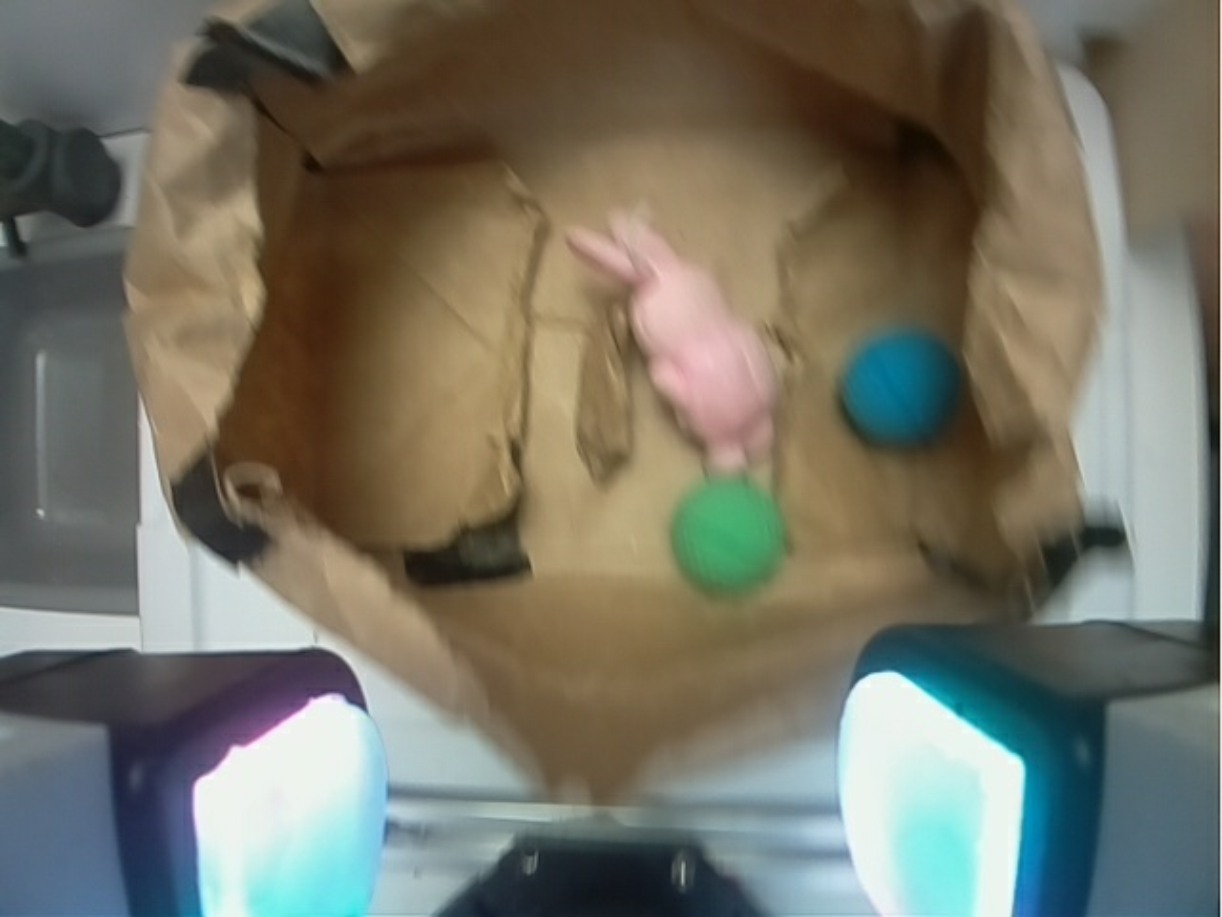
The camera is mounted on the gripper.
Question: open gripper how much for the green ball at <728, 526>?
Answer: 1.5 inches

Question: Need depth of the blue ball at <902, 383> from the camera.
Answer: 8.1 inches

Question: What distance is there between the green ball at <728, 526> and the pink plush toy at <711, 367>?
Answer: 2.1 inches

